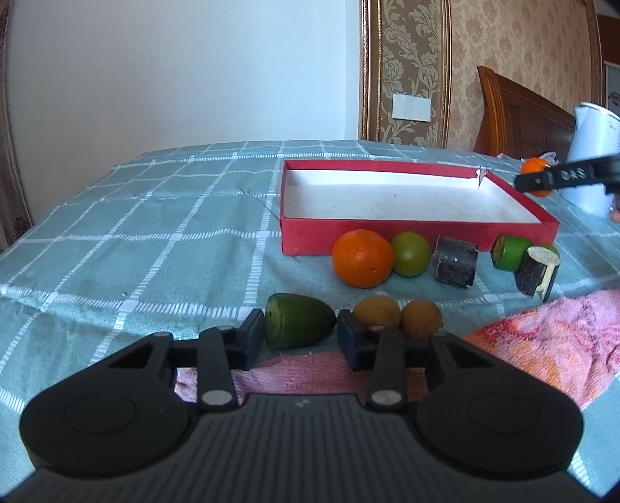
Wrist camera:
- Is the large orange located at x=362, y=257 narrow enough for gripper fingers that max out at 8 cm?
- Yep.
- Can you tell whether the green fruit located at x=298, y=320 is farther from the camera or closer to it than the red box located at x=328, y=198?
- Closer.
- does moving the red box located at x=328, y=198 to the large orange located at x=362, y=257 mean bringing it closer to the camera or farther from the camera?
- Closer.
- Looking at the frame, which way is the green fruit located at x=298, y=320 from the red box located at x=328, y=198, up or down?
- Down.
